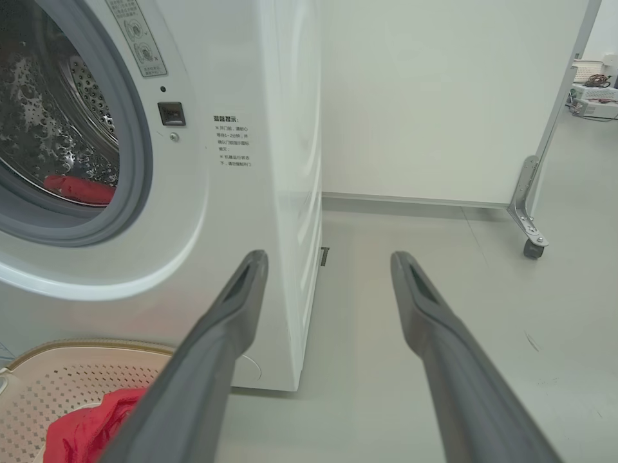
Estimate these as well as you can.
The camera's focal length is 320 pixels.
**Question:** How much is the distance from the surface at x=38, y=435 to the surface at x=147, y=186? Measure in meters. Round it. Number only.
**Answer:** 0.45

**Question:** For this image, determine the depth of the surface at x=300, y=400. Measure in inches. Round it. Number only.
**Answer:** 21

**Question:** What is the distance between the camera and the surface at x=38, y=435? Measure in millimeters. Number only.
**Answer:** 469

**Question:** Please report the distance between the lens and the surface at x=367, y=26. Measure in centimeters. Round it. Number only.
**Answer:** 73

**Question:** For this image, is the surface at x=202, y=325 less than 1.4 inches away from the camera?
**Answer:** no

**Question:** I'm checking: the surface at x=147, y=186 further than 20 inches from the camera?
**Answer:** no

